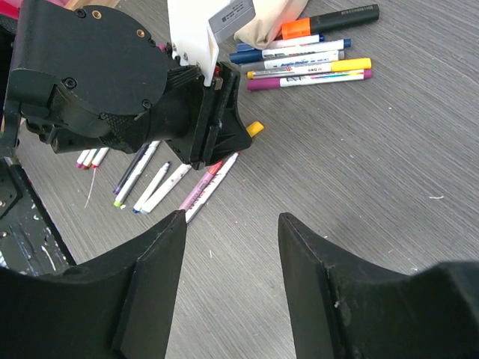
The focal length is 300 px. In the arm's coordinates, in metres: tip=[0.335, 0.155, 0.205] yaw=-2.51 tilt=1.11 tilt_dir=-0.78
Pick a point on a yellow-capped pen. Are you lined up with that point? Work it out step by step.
Yellow-capped pen: at (353, 63)
Going straight down, the gripper lands at: (289, 232)
Error right in the image ≈ 0.082 m
Error up in the image ≈ 0.179 m
Image right, in the arm's axes = (cos(yaw), sin(yaw)) = (cos(-2.51), sin(-2.51)) = (-0.807, -0.590)
Image up, in the arm's axes = (-sin(yaw), cos(yaw)) = (0.590, -0.807)
Move = error right × image right + error up × image up = 0.082 × (-0.807, -0.590) + 0.179 × (0.590, -0.807) = (0.039, -0.193) m
New position = tip + move = (0.335, 0.155) + (0.039, -0.193) = (0.374, -0.038) m
Distance to move = √(0.039² + (-0.193)²) = 0.197 m
Lined up (within 0.02 m)? 0.197 ≥ 0.02, so no
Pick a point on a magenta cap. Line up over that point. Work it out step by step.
Magenta cap: at (260, 84)
Going straight down, the gripper lands at: (289, 232)
Error right in the image ≈ -0.025 m
Error up in the image ≈ 0.177 m
Image right, in the arm's axes = (cos(yaw), sin(yaw)) = (cos(-2.51), sin(-2.51)) = (-0.807, -0.590)
Image up, in the arm's axes = (-sin(yaw), cos(yaw)) = (0.590, -0.807)
Move = error right × image right + error up × image up = -0.025 × (-0.807, -0.590) + 0.177 × (0.590, -0.807) = (0.125, -0.128) m
New position = tip + move = (0.335, 0.155) + (0.125, -0.128) = (0.460, 0.027) m
Distance to move = √(0.125² + (-0.128)²) = 0.179 m
Lined up before moving (within 0.02 m)? 0.179 ≥ 0.02, so no
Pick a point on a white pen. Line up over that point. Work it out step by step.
White pen: at (162, 172)
Going straight down, the gripper lands at: (289, 232)
Error right in the image ≈ -0.164 m
Error up in the image ≈ 0.082 m
Image right, in the arm's axes = (cos(yaw), sin(yaw)) = (cos(-2.51), sin(-2.51)) = (-0.807, -0.590)
Image up, in the arm's axes = (-sin(yaw), cos(yaw)) = (0.590, -0.807)
Move = error right × image right + error up × image up = -0.164 × (-0.807, -0.590) + 0.082 × (0.590, -0.807) = (0.181, 0.031) m
New position = tip + move = (0.335, 0.155) + (0.181, 0.031) = (0.516, 0.186) m
Distance to move = √(0.181² + 0.031²) = 0.184 m
Lined up before moving (within 0.02 m)? 0.184 ≥ 0.02, so no
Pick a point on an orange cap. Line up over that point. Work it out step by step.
Orange cap: at (300, 28)
Going straight down, the gripper lands at: (289, 232)
Error right in the image ≈ 0.028 m
Error up in the image ≈ 0.231 m
Image right, in the arm's axes = (cos(yaw), sin(yaw)) = (cos(-2.51), sin(-2.51)) = (-0.807, -0.590)
Image up, in the arm's axes = (-sin(yaw), cos(yaw)) = (0.590, -0.807)
Move = error right × image right + error up × image up = 0.028 × (-0.807, -0.590) + 0.231 × (0.590, -0.807) = (0.114, -0.203) m
New position = tip + move = (0.335, 0.155) + (0.114, -0.203) = (0.449, -0.048) m
Distance to move = √(0.114² + (-0.203)²) = 0.233 m
Lined up before moving (within 0.02 m)? 0.233 ≥ 0.02, so no
